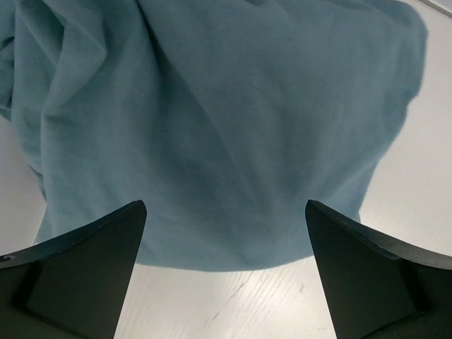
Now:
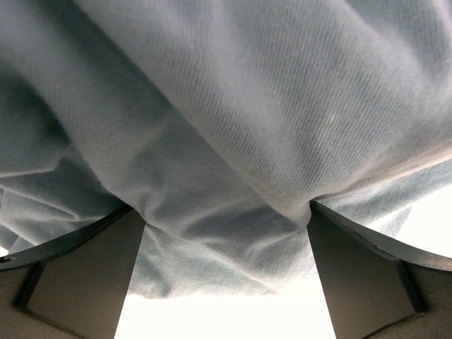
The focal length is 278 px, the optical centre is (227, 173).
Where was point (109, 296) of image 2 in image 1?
on the gripper
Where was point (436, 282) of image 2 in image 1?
on the gripper
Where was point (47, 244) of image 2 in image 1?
on the gripper
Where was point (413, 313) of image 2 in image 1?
on the gripper
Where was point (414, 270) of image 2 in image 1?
on the gripper
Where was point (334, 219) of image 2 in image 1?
on the gripper
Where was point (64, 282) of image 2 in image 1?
on the gripper
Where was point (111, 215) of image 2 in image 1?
on the gripper
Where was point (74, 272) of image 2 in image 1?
on the gripper
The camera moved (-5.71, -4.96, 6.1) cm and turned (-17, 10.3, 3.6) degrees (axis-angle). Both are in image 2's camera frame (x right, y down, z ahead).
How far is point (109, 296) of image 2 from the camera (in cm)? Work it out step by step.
Match in image 1: it moves with the camera, so can't triangulate
Depth by eye ~ 10.5 cm
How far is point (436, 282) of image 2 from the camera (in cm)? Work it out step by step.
Match in image 1: it moves with the camera, so can't triangulate
Depth by eye ~ 5.6 cm
